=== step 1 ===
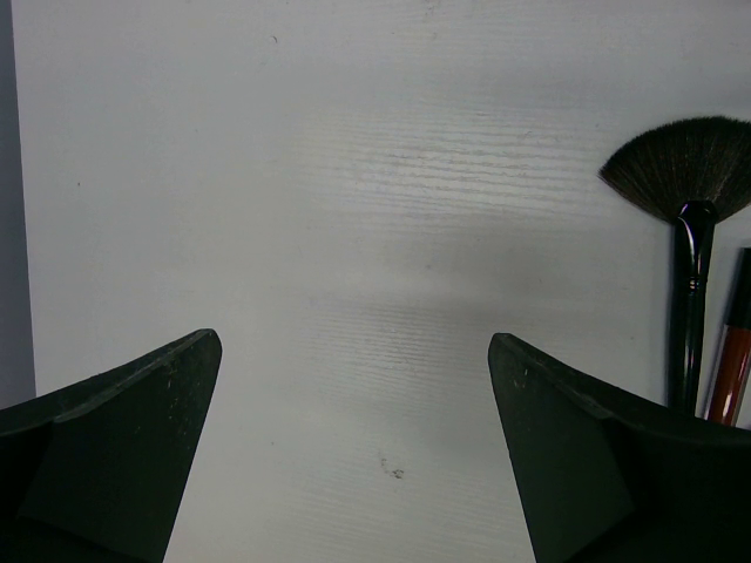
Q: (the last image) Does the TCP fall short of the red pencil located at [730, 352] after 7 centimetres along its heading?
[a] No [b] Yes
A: a
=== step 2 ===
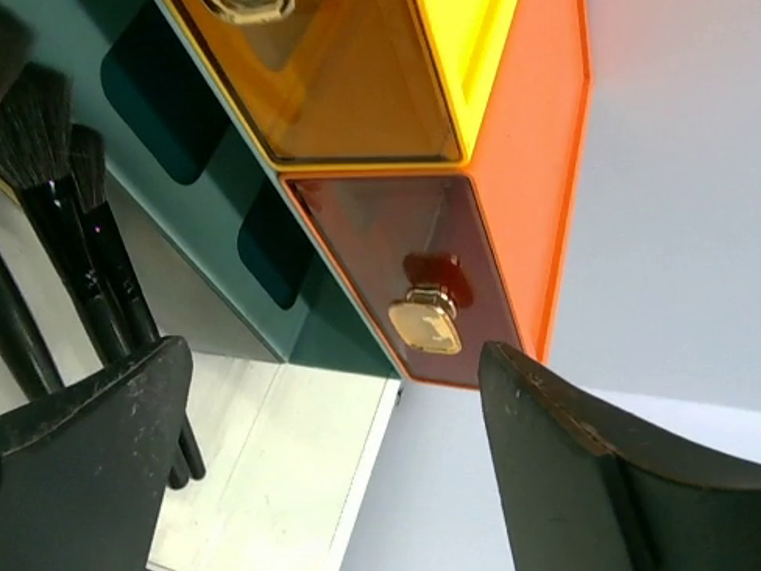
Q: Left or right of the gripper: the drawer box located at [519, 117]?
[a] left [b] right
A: b
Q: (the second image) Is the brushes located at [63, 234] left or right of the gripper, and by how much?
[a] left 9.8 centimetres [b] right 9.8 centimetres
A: a
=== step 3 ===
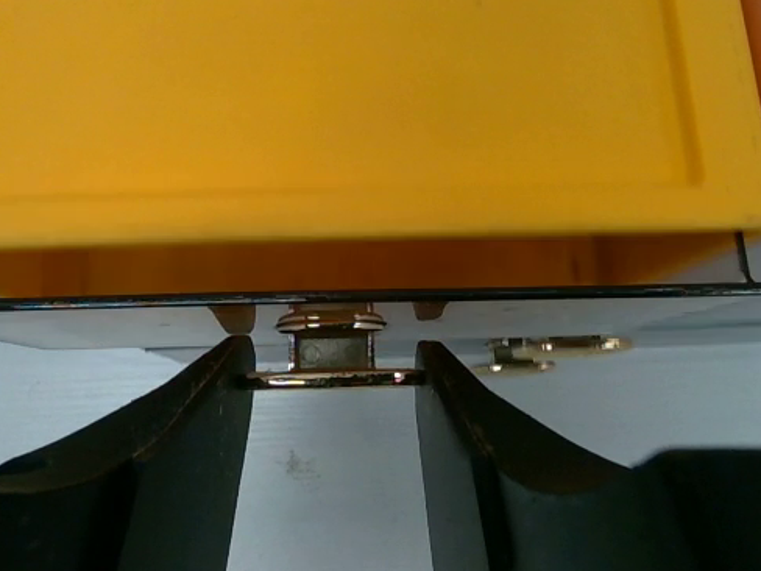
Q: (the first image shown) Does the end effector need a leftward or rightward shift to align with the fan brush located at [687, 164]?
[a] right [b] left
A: a
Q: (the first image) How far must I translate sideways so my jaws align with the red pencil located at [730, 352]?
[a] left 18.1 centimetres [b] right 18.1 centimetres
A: b
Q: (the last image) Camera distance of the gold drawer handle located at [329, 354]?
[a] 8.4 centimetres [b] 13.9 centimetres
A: b
